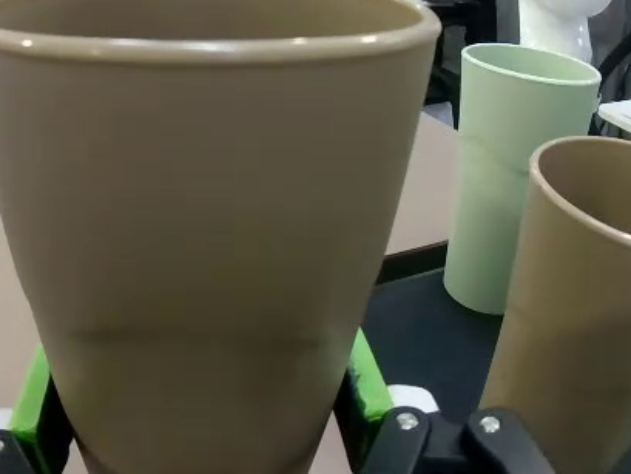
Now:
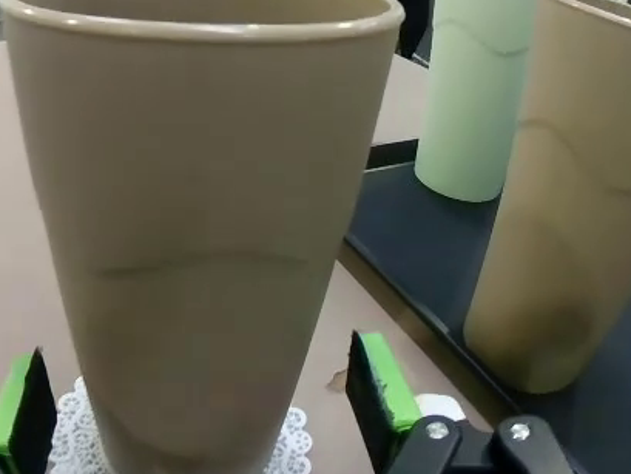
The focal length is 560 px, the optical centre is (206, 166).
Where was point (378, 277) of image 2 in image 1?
hidden
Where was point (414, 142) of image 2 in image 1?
[444, 247]
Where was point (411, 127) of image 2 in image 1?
[448, 220]
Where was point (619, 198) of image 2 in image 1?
[593, 393]
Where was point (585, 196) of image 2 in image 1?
[558, 388]
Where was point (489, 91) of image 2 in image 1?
[512, 209]
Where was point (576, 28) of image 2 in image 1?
[555, 226]
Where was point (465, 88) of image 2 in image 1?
[487, 205]
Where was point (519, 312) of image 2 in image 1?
hidden
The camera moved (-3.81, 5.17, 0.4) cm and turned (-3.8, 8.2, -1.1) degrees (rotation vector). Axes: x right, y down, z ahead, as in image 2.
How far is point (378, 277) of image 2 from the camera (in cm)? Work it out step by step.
Same point in image 1: hidden, so can't triangulate
Depth by eye ~ 26.0 cm
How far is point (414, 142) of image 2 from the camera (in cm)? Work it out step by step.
Same point in image 1: (444, 247)
Lens distortion: too large to triangulate
Depth by eye ~ 39.6 cm
